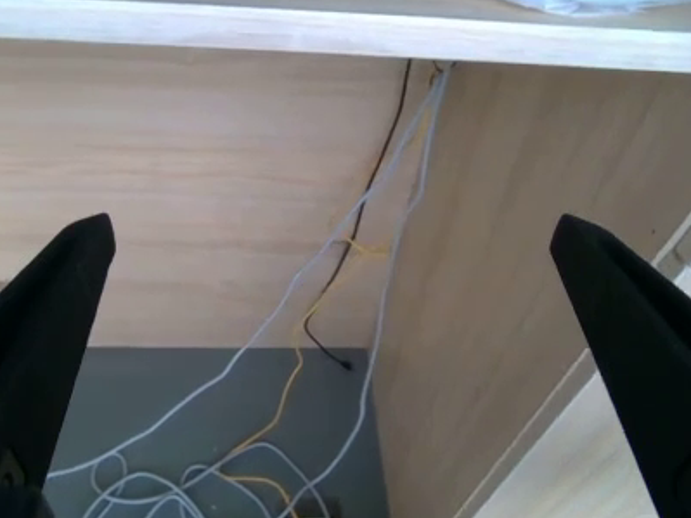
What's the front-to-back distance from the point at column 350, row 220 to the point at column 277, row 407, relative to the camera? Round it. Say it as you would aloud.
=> Sixteen centimetres
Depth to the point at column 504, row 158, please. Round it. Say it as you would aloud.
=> Sixty-one centimetres
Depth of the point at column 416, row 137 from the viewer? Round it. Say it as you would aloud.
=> Eighty-one centimetres
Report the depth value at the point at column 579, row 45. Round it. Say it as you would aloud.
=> Twenty-six centimetres
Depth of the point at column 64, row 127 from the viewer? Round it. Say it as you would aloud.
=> Seventy-seven centimetres
